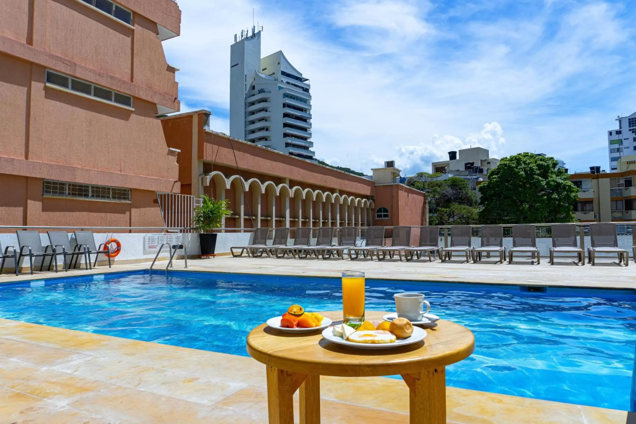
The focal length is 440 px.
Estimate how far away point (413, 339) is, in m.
1.224
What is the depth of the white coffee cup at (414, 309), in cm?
151.7
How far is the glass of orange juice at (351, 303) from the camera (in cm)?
150.9
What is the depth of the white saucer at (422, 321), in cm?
155.5
